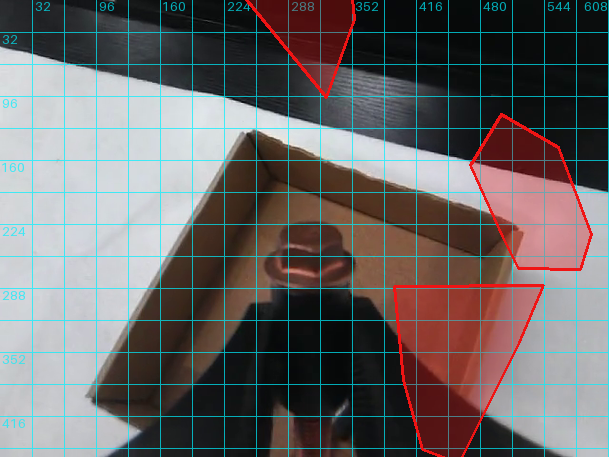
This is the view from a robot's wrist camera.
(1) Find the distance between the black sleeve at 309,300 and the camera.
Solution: 9.6 centimeters
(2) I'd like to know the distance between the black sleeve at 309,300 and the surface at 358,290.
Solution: 17.6 centimeters
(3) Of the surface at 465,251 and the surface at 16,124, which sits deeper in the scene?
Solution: the surface at 16,124
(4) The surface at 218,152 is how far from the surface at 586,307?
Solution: 23.9 centimeters
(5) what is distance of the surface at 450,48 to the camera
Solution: 34.5 centimeters
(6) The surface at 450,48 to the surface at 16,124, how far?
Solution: 32.2 centimeters
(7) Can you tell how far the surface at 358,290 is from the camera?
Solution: 26.7 centimeters
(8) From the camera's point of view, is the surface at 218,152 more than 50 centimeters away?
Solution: no
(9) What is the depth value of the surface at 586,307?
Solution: 25.6 centimeters
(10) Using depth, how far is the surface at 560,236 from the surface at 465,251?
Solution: 5.6 centimeters
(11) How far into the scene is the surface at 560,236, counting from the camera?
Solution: 27.3 centimeters
